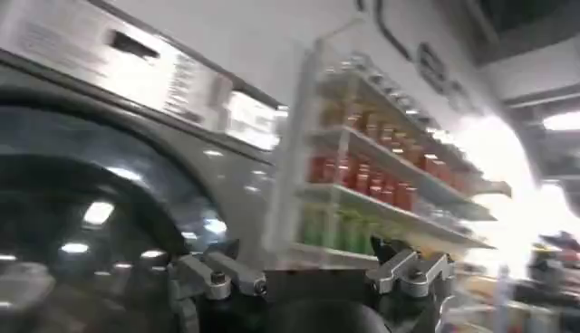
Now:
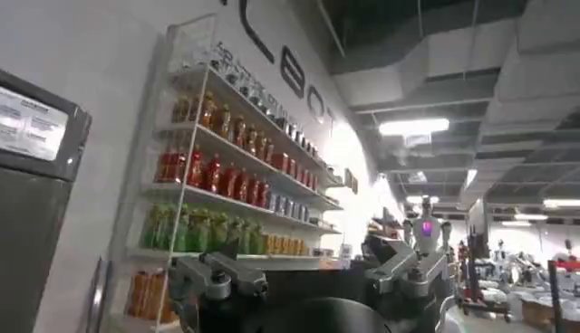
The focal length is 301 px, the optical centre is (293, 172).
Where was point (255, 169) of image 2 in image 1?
[400, 172]
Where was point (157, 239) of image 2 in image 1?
[310, 235]
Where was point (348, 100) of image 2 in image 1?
[500, 93]
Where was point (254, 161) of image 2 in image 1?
[399, 163]
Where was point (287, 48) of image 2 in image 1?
[426, 44]
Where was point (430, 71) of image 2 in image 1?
out of view
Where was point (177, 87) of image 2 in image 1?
[324, 94]
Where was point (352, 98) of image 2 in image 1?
[506, 89]
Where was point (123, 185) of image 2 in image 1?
[281, 186]
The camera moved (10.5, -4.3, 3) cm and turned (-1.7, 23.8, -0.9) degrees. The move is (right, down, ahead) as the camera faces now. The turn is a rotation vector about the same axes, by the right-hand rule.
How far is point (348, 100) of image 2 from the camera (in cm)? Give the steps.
In image 1: (500, 93)
Lens distortion: small
With the camera's turn undone = (500, 93) rotated by (1.7, -23.8, 0.9) degrees = (352, 99)
Parallax in x = 352 - 348 = 4 px, too small to triangulate
Depth ≈ 554.6 cm
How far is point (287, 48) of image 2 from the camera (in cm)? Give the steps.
In image 1: (426, 44)
Lens distortion: small
With the camera's turn undone = (426, 44) rotated by (1.7, -23.8, 0.9) degrees = (296, 46)
Parallax in x = 296 - 287 = 9 px, too small to triangulate
Depth ≈ 336.6 cm
